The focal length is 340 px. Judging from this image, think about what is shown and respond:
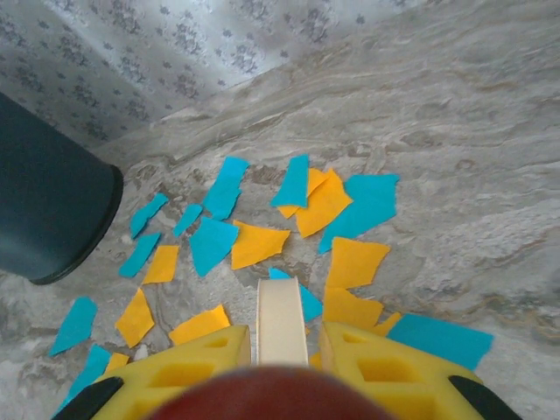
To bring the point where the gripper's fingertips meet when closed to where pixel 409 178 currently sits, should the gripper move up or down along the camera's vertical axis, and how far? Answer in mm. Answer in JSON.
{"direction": "up", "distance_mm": 66}

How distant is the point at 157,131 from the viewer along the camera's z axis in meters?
0.608

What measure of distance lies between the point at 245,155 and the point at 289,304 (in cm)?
36.8

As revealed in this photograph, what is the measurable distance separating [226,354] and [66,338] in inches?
18.87

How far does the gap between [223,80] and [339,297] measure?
411 millimetres

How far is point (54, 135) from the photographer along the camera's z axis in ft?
1.645

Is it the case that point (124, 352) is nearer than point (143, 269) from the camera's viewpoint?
Yes

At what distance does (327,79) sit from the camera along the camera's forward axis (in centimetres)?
45.0

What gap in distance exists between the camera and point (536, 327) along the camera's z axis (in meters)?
0.219

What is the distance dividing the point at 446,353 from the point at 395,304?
48 millimetres

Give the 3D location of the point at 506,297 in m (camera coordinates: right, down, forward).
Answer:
(0.157, 0.060, 0.235)

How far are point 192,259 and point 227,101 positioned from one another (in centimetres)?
27.5

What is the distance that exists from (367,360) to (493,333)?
0.681 ft

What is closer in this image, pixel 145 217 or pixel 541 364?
pixel 541 364

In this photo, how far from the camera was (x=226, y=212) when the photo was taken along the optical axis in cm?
41.5

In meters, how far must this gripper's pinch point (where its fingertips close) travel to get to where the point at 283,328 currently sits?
0.005

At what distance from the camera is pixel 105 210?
52.9cm

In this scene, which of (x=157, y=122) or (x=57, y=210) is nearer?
(x=57, y=210)

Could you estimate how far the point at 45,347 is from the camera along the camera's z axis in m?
0.455

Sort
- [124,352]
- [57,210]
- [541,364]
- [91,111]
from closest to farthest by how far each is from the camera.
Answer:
1. [541,364]
2. [124,352]
3. [57,210]
4. [91,111]

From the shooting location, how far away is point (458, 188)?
291 mm

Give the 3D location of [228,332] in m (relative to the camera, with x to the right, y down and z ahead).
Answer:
(-0.013, 0.030, 0.084)

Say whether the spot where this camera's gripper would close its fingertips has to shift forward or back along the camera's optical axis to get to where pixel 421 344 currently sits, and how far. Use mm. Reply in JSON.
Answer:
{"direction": "forward", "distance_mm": 152}

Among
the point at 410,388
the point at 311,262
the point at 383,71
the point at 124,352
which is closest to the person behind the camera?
the point at 410,388

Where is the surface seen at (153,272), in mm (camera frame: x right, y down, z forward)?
(-159, 78, 426)

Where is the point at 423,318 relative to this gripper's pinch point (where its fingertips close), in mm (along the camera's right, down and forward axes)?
(106, 46, 160)

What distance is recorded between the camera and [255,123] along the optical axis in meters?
0.479
